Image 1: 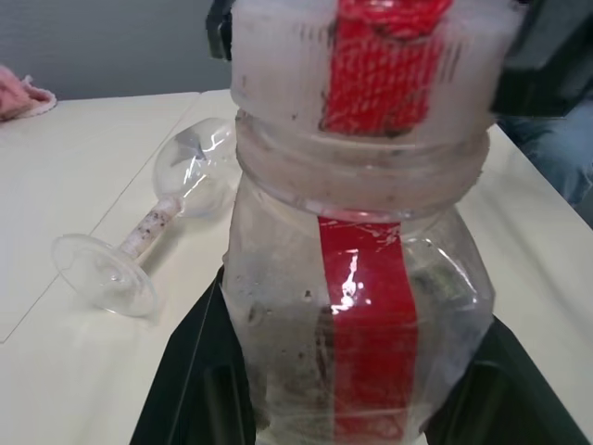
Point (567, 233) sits 264 millimeters from the camera.
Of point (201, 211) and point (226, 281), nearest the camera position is point (226, 281).
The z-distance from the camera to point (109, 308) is 241 millimeters.
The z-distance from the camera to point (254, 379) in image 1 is 63 millimeters.
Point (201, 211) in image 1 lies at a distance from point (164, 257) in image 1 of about 50 millimeters.
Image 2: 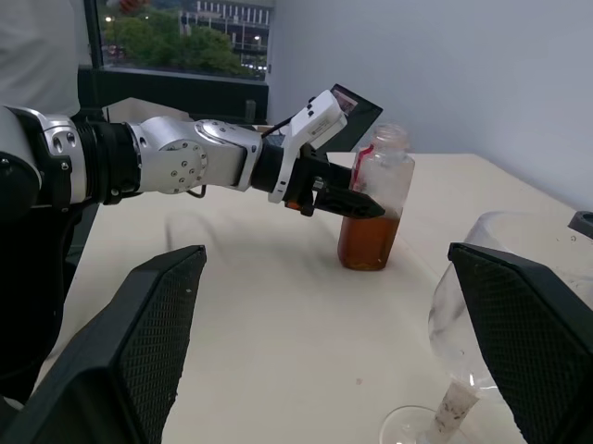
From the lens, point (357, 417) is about 264 millimeters away.
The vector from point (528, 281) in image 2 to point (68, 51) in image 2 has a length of 859 millimeters.
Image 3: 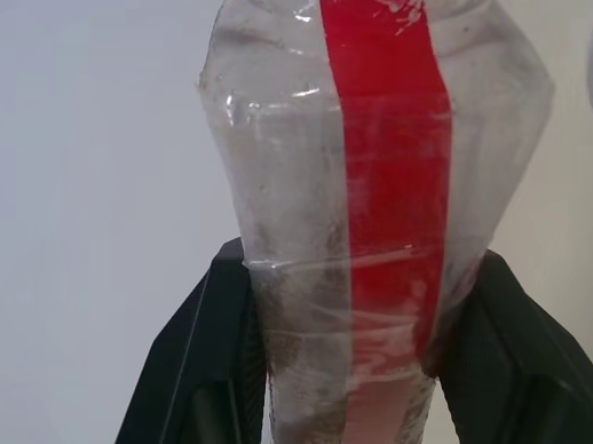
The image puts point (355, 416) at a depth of 76 millimeters.
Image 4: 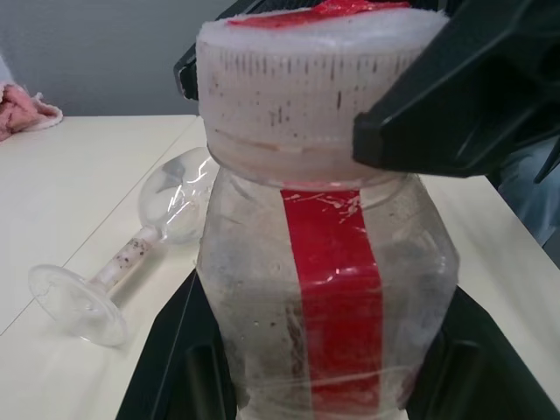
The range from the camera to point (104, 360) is 213 millimeters.
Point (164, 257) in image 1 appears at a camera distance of 277 millimeters.
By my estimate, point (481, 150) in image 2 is 840 millimeters from the camera.
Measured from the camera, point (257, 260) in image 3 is 66 millimeters away.
